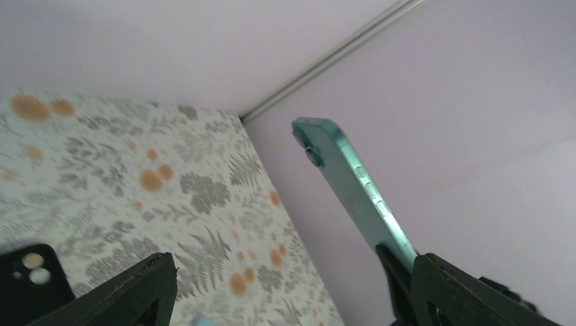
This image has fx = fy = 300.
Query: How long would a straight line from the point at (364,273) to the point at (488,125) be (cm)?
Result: approximately 48.2 cm
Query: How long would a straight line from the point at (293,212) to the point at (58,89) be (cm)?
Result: approximately 61.8 cm
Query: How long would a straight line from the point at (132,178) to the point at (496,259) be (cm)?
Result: approximately 79.2 cm
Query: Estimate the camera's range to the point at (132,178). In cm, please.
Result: approximately 45.6 cm
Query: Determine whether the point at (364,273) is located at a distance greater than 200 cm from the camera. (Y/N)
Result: N
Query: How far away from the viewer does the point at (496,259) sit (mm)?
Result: approximately 682 mm
